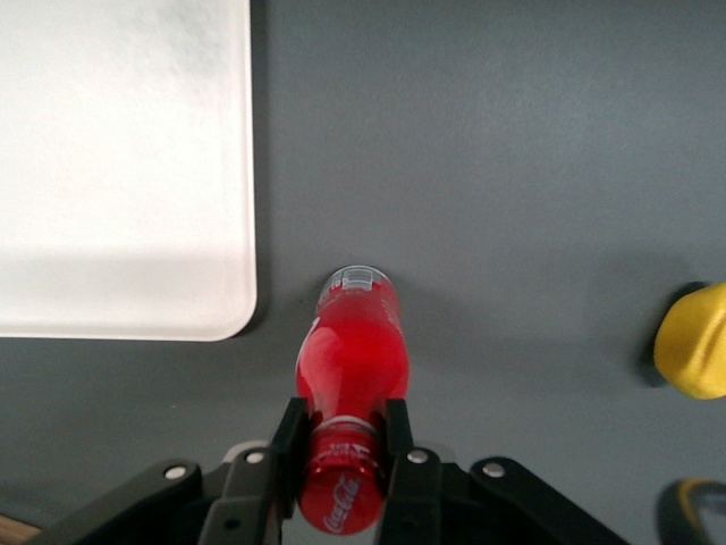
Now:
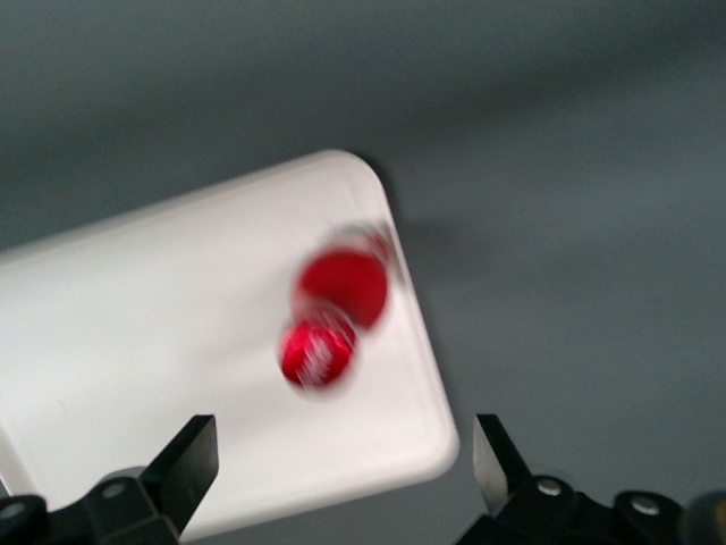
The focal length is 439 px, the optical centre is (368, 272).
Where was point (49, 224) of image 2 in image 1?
out of view
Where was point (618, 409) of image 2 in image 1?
[452, 339]
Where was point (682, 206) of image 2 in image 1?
[579, 124]
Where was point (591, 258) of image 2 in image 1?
[469, 150]
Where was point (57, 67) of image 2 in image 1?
out of view
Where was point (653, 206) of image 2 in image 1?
[551, 113]
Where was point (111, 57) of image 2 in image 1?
out of view
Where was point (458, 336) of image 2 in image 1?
[298, 193]
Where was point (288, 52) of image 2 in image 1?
out of view
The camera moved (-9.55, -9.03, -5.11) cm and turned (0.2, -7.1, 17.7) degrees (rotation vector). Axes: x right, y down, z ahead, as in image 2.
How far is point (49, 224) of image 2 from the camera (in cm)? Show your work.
Same point in image 1: out of view, so can't triangulate
Depth: about 32.4 cm
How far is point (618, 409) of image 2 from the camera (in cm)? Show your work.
Same point in image 1: (452, 339)
Lens distortion: small
With the camera's turn undone = (452, 339) rotated by (-0.2, 7.1, -17.7) degrees = (527, 305)
Shift in y = 305 - 409 = -104 px
Pixels from centre = 305 - 272 = 33 px
Depth = (focal length * move down - pixels from centre * move ahead) / shift = (439 * (-9.03) - 33 * (-5.11)) / (-104) = (-3964.17 - (-168.63)) / (-104) = -3795.54 / (-104) = 36.5 cm
